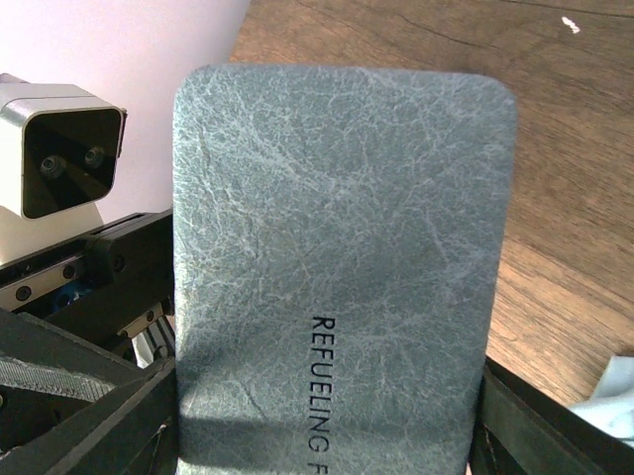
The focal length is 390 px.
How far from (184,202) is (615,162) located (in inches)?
9.13

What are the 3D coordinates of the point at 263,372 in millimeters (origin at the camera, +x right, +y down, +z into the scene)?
(-11, 28, 80)

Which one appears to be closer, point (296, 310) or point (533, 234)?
point (296, 310)

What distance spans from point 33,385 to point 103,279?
73 millimetres

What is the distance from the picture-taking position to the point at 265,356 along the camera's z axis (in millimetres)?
79

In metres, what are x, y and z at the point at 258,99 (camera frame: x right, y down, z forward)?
(-0.011, -0.025, 0.071)

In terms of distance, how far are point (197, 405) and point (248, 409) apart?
0.037 feet

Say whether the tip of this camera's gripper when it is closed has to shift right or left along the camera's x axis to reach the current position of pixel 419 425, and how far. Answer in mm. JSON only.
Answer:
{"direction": "right", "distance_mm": 20}

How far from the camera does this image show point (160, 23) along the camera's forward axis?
0.496 meters

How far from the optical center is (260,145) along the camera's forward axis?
0.072 m

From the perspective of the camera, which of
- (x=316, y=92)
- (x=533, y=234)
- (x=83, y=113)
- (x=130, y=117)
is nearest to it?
(x=316, y=92)

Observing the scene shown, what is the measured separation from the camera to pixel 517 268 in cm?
23.5

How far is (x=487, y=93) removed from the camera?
67mm

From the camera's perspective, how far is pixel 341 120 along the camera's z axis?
7.0cm

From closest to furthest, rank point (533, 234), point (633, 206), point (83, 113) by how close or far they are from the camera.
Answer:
point (83, 113)
point (633, 206)
point (533, 234)

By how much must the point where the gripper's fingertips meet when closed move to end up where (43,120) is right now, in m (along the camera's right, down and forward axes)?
(-0.095, -0.075, 0.037)

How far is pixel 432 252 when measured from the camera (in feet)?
0.237

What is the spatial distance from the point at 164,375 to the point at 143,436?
0.039 feet

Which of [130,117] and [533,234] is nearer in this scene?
[533,234]

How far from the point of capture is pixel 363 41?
339 mm

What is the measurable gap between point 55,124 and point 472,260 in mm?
146

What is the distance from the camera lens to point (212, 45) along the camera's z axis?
1.801 ft

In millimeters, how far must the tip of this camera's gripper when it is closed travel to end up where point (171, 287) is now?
154

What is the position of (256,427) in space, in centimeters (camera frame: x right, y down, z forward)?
(-1.3, 4.1, 8.2)

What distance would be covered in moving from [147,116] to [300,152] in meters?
0.552

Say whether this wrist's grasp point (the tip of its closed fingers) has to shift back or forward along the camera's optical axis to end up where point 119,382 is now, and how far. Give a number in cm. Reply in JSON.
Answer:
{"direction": "forward", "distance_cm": 1.8}

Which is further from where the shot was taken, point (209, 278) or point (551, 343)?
point (551, 343)
